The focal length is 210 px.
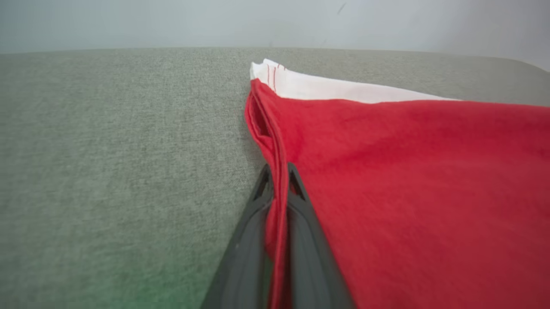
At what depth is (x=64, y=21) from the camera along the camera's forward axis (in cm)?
23.4

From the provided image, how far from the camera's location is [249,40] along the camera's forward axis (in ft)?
1.033

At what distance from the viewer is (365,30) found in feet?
1.153

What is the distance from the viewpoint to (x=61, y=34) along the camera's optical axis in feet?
0.793

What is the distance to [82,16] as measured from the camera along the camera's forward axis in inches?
9.30

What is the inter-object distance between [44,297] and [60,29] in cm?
32.9

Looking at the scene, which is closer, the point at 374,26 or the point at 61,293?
the point at 61,293

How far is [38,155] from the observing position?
7.8cm

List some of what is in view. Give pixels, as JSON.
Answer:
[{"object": "garment", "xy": [407, 180]}, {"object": "hem", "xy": [278, 180]}]

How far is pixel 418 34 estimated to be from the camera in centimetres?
38.4

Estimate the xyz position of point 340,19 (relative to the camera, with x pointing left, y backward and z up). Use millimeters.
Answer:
(-106, -326, 208)

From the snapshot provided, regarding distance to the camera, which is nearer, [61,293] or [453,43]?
[61,293]

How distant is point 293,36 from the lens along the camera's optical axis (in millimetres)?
327

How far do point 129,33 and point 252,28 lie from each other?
16.3 cm

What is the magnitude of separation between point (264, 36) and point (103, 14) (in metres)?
0.205

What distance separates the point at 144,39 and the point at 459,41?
0.582 m

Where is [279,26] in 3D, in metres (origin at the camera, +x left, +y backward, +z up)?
(-0.010, -0.311, 0.185)
